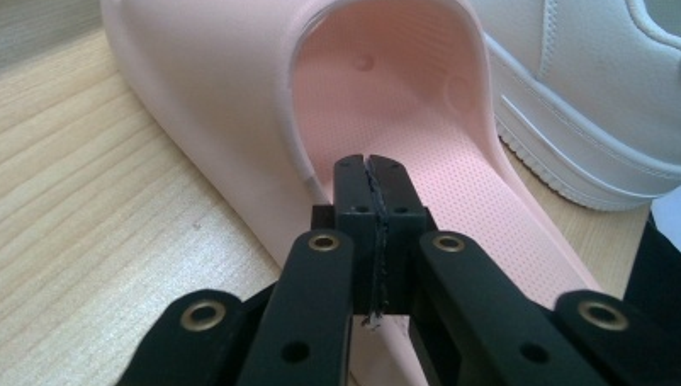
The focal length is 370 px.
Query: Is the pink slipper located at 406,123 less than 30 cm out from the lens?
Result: yes
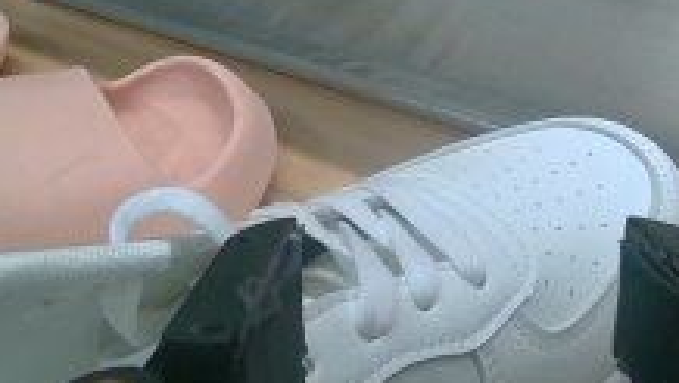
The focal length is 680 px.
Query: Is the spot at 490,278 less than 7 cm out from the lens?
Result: no
